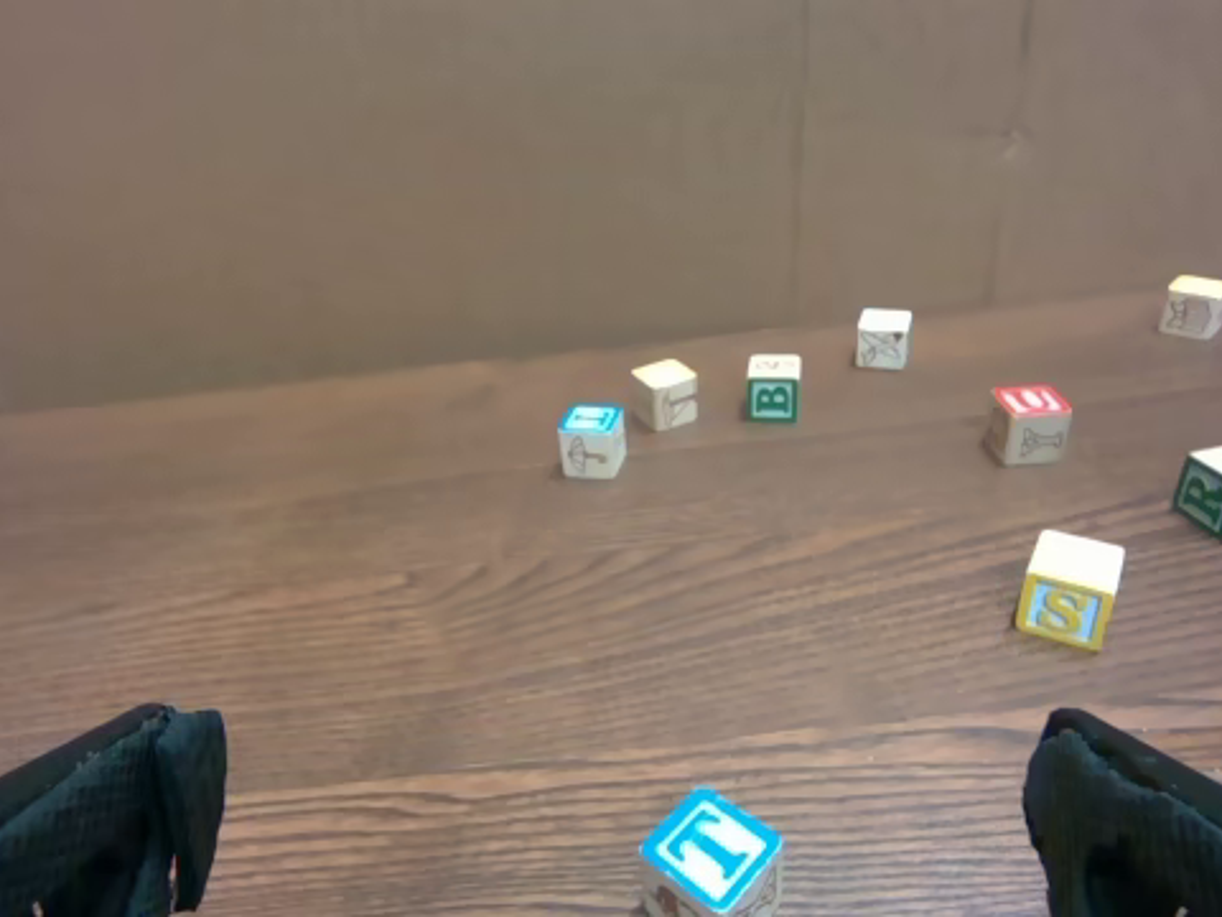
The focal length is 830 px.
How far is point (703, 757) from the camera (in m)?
0.29
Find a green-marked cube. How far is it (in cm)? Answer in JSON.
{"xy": [772, 368], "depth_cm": 49.4}
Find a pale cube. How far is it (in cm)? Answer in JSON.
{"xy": [1027, 434], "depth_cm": 42.4}
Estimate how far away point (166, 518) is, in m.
0.48
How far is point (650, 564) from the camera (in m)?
0.39
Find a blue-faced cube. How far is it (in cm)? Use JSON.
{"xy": [709, 854], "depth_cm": 22.8}
